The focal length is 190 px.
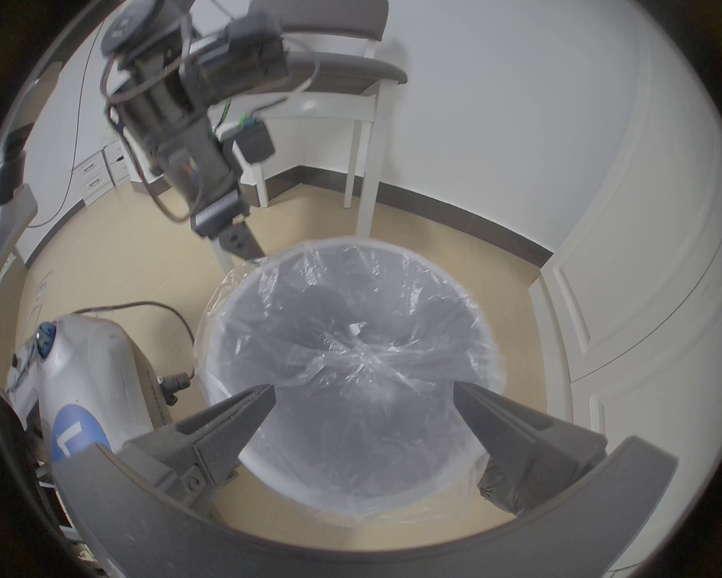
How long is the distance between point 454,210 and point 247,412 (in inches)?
33.57

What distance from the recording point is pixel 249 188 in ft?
2.063

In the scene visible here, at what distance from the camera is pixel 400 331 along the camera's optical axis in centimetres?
21.2

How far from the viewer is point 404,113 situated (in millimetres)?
520

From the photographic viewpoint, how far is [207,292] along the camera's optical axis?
16.24 inches

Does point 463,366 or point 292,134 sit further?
point 292,134

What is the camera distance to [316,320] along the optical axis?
21.4 centimetres

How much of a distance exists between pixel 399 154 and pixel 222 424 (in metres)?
0.829

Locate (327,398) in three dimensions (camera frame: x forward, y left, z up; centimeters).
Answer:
(19.6, 3.7, -11.8)

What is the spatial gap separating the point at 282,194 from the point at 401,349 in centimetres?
83.4

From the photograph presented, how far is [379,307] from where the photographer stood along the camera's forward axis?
21.8cm

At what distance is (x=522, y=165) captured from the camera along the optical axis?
0.477 meters

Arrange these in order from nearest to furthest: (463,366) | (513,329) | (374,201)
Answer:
(463,366) < (374,201) < (513,329)

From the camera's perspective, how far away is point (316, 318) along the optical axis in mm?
213

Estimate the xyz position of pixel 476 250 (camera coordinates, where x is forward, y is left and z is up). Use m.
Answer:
(0.682, -0.449, 0.158)

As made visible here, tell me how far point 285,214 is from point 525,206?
0.908m

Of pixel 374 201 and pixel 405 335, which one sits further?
pixel 374 201

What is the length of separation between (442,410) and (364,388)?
0.091m

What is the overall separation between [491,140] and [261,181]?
817 mm

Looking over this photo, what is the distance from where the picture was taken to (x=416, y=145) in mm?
589

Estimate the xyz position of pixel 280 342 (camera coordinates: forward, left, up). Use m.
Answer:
(0.185, 0.082, -0.052)

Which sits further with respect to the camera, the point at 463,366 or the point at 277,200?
the point at 277,200

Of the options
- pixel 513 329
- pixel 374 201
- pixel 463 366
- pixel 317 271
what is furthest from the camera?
pixel 513 329
